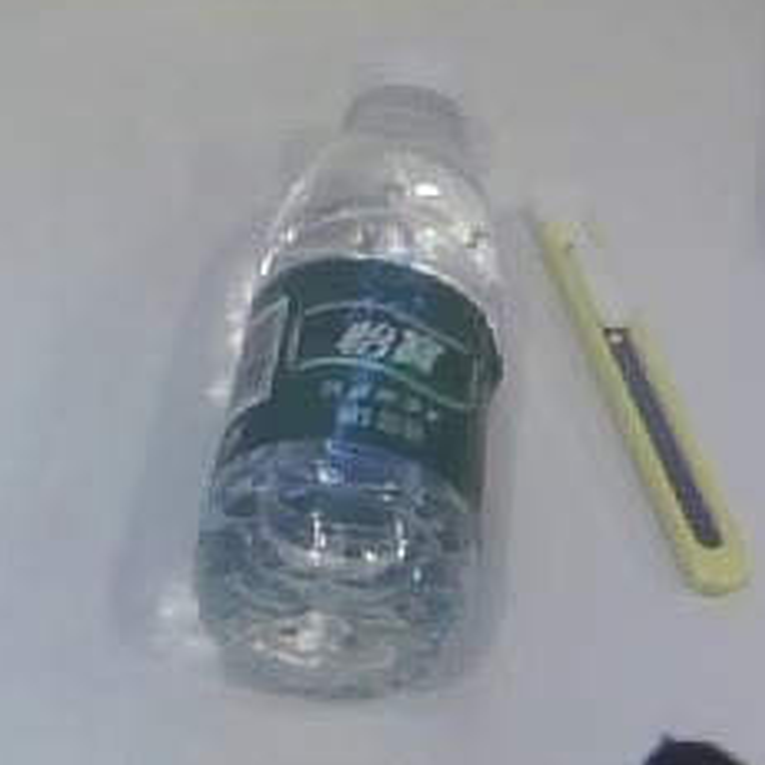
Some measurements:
Give your best guess for how wide the bottle is. [inches] Answer in JSON. Answer: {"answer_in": 2.2}
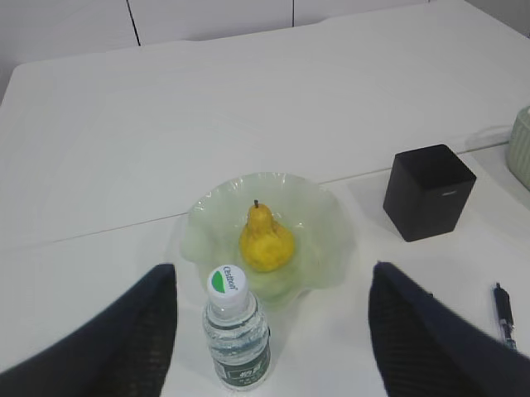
Give your best guess for how wide the yellow pear is. [inches] Answer in JSON. Answer: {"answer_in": 2.7}
